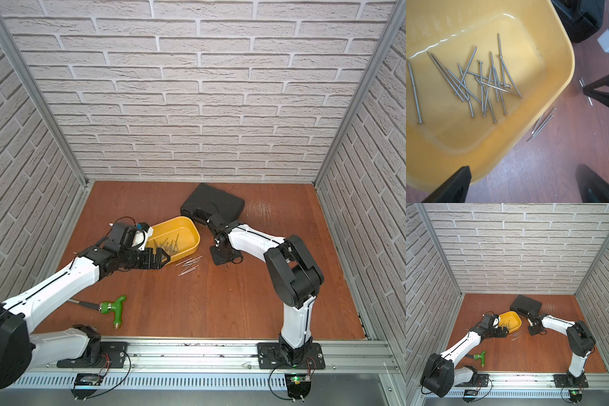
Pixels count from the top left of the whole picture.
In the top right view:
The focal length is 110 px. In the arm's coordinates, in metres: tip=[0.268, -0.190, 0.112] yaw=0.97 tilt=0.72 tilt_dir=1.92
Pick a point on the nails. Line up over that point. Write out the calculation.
Nails: at (481, 82)
Going straight down, the gripper lands at: (496, 143)
Error right in the image ≈ -0.027 m
Error up in the image ≈ 0.088 m
Image right, in the arm's axes = (cos(yaw), sin(yaw)) = (cos(0.97), sin(0.97)) = (0.565, 0.825)
Image up, in the arm's axes = (-sin(yaw), cos(yaw)) = (-0.825, 0.565)
Move = error right × image right + error up × image up = -0.027 × (0.565, 0.825) + 0.088 × (-0.825, 0.565) = (-0.088, 0.027) m
Target = tip + move = (0.268, -0.190) + (-0.088, 0.027) = (0.180, -0.163) m
Length of the move = √((-0.088)² + 0.027²) = 0.092 m
Lined up before moving (within 0.02 m)? 0.092 ≥ 0.02, so no
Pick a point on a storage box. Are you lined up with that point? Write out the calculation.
Storage box: at (558, 52)
Going straight down, the gripper lands at: (496, 143)
Error right in the image ≈ 0.092 m
Error up in the image ≈ 0.143 m
Image right, in the arm's axes = (cos(yaw), sin(yaw)) = (cos(0.97), sin(0.97)) = (0.565, 0.825)
Image up, in the arm's axes = (-sin(yaw), cos(yaw)) = (-0.825, 0.565)
Move = error right × image right + error up × image up = 0.092 × (0.565, 0.825) + 0.143 × (-0.825, 0.565) = (-0.066, 0.157) m
Target = tip + move = (0.268, -0.190) + (-0.066, 0.157) = (0.202, -0.033) m
Length of the move = √((-0.066)² + 0.157²) = 0.170 m
Lined up (within 0.02 m)? 0.170 ≥ 0.02, so no
